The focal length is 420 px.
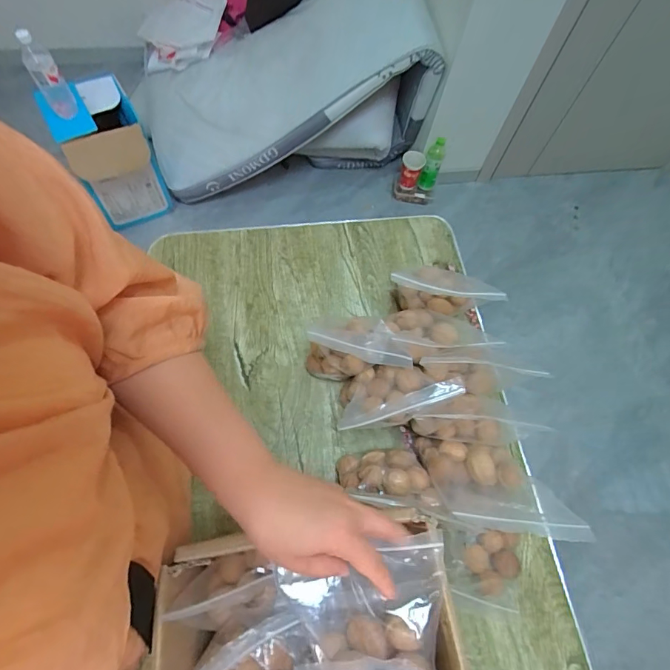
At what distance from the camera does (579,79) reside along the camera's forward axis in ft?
4.327

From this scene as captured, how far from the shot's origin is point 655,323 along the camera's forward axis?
1386 millimetres

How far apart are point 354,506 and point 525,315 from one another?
3.967ft

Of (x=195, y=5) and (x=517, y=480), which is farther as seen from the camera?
(x=195, y=5)

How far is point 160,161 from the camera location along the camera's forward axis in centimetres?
147.7

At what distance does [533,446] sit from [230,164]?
4.312 ft

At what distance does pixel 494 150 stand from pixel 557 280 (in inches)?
20.06

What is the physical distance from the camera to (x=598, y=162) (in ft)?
5.131

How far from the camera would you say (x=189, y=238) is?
0.706 m

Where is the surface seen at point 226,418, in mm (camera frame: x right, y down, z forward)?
(-83, 63, 319)

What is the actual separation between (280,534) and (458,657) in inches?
7.66

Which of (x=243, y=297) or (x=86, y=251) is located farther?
(x=243, y=297)

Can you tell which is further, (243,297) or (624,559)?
(624,559)

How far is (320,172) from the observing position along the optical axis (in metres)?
1.547

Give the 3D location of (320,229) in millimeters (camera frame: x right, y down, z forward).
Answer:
(-26, -185, 731)

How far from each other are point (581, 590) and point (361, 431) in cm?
95.4

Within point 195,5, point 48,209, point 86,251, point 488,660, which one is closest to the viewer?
point 48,209

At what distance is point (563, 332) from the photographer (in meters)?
1.360

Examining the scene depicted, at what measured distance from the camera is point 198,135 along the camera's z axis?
1.429 metres

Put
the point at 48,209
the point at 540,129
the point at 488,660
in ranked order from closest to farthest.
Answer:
the point at 48,209 → the point at 488,660 → the point at 540,129

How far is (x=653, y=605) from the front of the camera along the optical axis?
3.607ft

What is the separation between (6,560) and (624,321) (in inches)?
64.78

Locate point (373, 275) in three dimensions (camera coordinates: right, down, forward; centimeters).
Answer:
(6.4, -10.0, 70.6)
